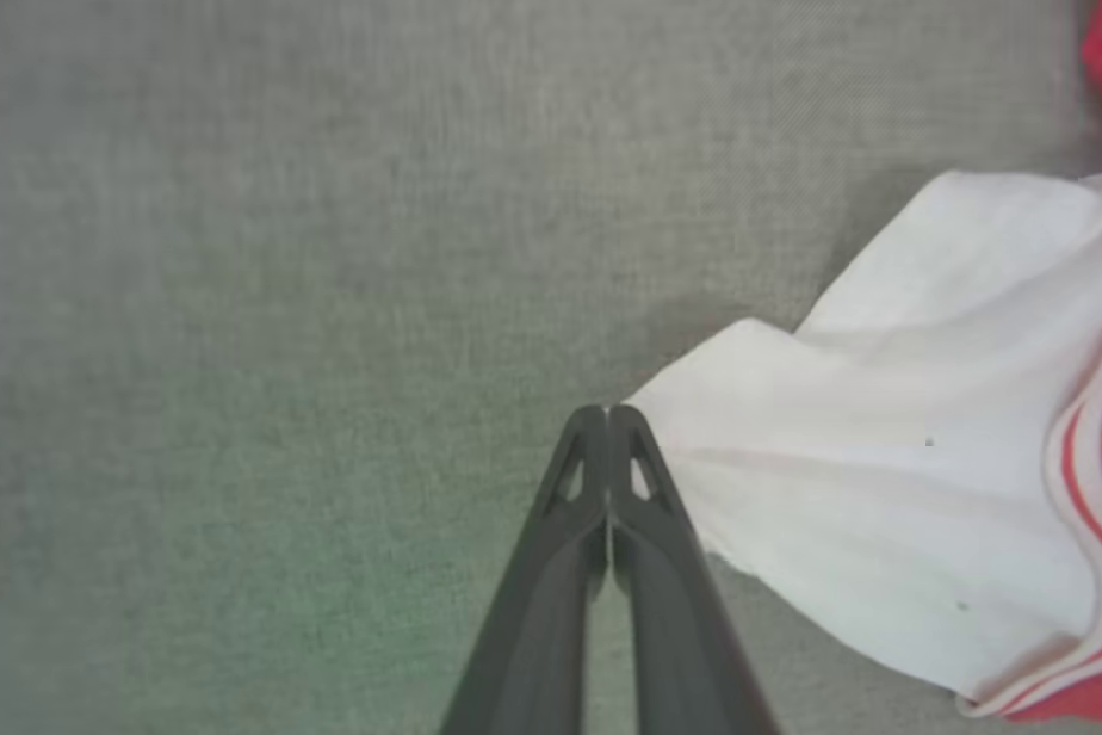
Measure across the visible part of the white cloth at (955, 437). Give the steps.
Real span ~ 10.3 cm
Opposite edges: (841, 276), (1088, 626)
Span in the image = sqrt((1088 - 841)**2 + (626 - 276)**2) = 428 px
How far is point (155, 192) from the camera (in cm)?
10.9
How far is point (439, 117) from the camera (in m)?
0.118
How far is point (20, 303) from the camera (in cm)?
10.6
